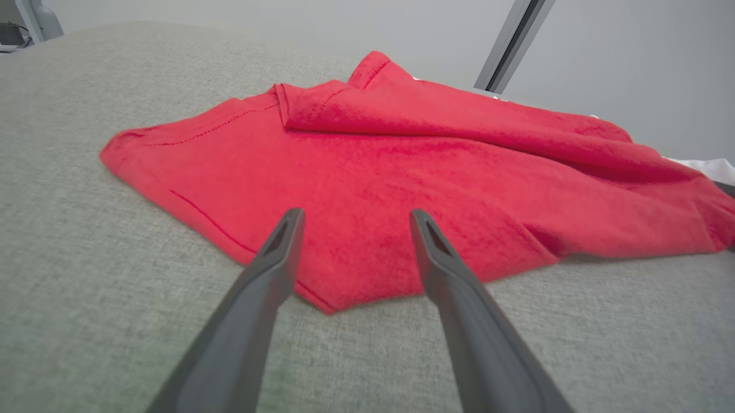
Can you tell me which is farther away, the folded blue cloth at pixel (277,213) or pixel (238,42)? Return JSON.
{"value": null}
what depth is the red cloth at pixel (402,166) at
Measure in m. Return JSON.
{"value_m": 0.174}
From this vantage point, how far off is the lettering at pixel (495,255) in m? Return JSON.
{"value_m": null}
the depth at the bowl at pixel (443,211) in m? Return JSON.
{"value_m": null}
